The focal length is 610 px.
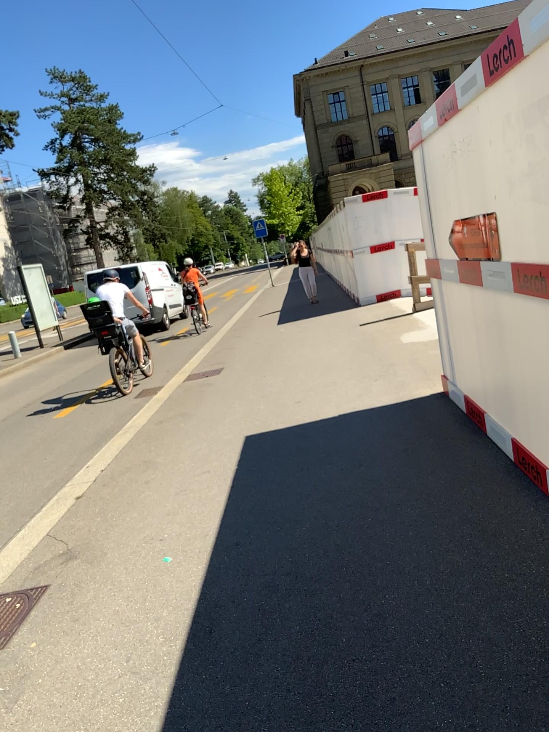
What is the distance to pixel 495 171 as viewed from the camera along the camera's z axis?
292cm

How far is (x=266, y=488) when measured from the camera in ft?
12.6

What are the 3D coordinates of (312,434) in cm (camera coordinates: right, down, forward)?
(28, 54, 472)

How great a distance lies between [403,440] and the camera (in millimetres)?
4188

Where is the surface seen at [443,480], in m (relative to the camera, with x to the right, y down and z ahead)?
(0.94, 0.65, 3.43)

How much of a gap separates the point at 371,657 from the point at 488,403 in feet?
6.54

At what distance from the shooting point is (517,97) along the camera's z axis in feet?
8.11

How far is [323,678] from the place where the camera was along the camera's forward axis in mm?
2076

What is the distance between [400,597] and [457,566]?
31cm

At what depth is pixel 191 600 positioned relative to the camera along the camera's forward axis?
8.99 feet

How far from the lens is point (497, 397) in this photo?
3510 millimetres

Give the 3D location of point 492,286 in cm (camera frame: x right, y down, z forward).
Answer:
(113, -41, 321)

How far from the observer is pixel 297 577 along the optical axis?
2723 millimetres

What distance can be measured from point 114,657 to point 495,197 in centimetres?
266

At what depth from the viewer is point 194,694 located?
2.14 m

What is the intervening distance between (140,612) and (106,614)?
17cm

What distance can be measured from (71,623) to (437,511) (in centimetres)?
180

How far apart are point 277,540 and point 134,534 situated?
100 centimetres
